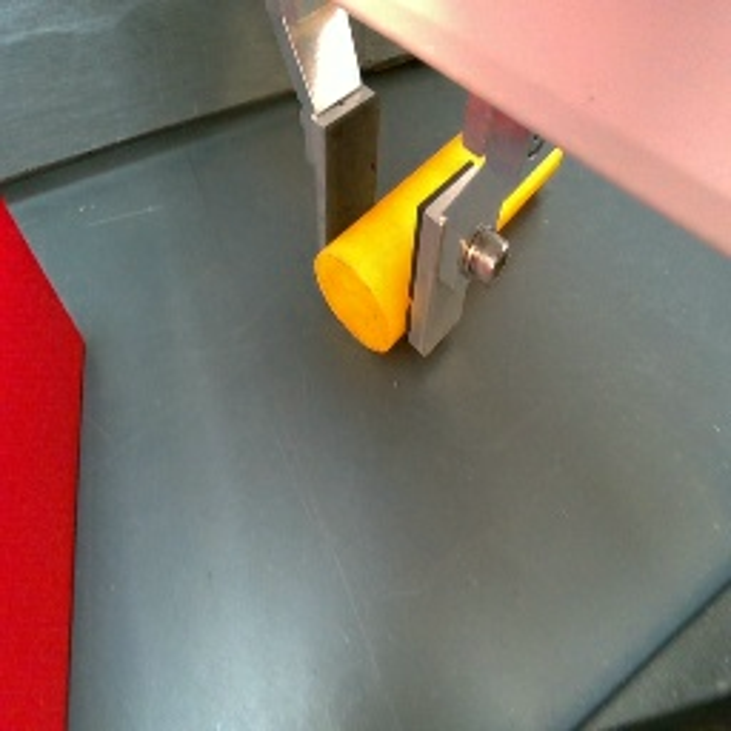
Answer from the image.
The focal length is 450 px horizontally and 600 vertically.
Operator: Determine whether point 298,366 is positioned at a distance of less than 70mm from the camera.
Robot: Nope
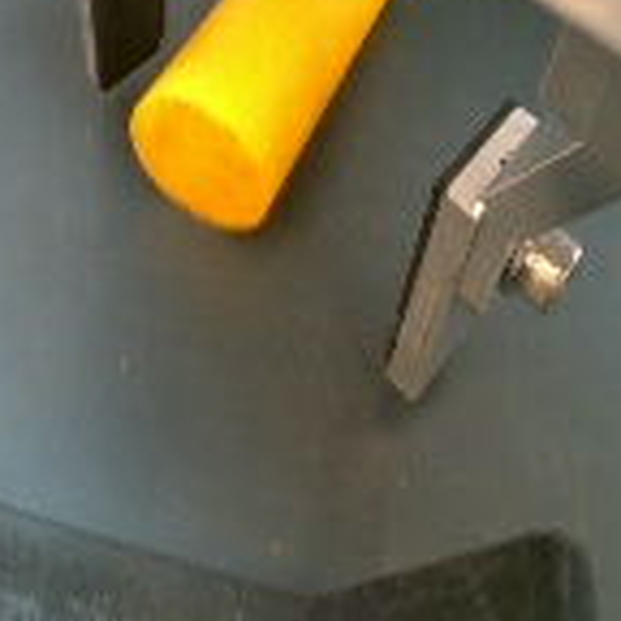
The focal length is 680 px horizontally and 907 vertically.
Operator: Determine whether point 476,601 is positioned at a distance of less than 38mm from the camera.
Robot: Nope
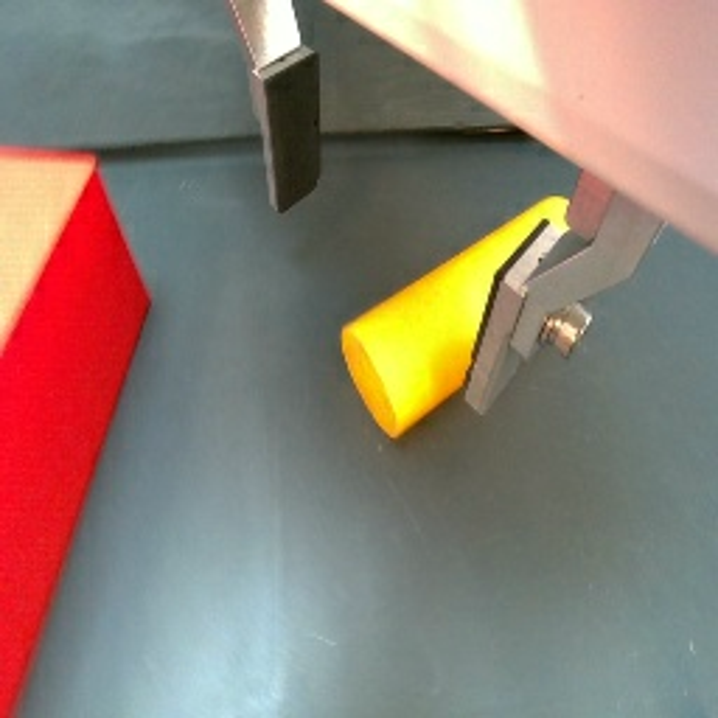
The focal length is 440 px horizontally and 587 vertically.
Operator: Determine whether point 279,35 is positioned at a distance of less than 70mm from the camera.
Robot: Nope
